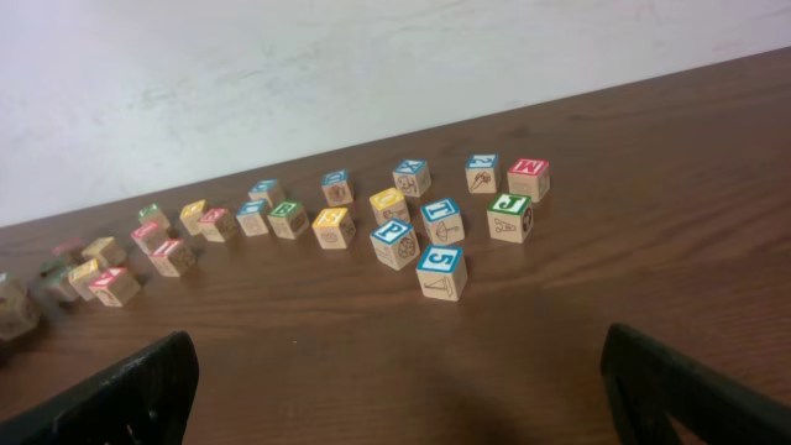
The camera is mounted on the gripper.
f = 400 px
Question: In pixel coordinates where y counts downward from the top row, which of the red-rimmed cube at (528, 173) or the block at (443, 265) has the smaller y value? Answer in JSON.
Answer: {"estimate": "the red-rimmed cube"}

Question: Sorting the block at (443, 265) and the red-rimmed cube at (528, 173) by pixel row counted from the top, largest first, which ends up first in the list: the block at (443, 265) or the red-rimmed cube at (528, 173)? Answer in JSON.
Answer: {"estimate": "the block"}

